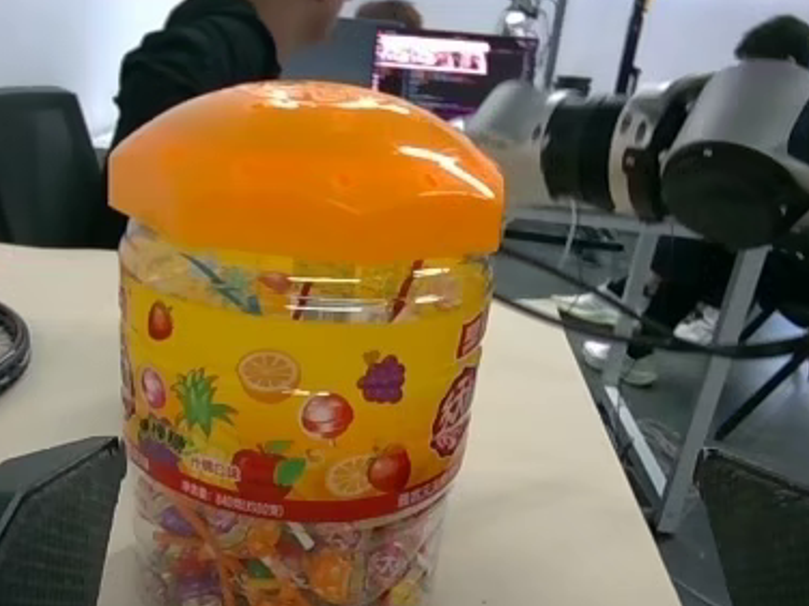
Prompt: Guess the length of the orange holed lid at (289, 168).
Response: 13.2 cm

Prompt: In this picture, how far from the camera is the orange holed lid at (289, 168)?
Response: 24.6 cm

